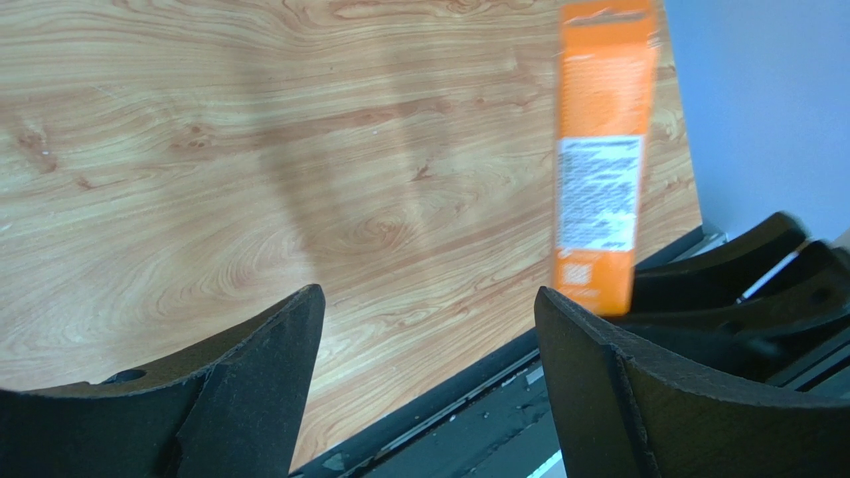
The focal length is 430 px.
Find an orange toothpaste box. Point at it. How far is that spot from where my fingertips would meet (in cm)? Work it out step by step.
Where the fingertips would meet: at (428, 298), depth ≈ 14.9 cm
Orange toothpaste box: at (609, 40), depth ≈ 17.0 cm
Forward = object depth - fingertip depth = 17.0 - 14.9 = 2.1 cm
Right of the fingertips ≈ 7.1 cm
Down from the fingertips ≈ -9.9 cm
Straight-line distance = sqrt(forward^2 + right^2 + down^2) = sqrt(2.1^2 + 7.1^2 + (-9.9)^2) = 12.4 cm
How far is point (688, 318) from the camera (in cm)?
19.7
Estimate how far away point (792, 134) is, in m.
0.610
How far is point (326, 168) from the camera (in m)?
0.367
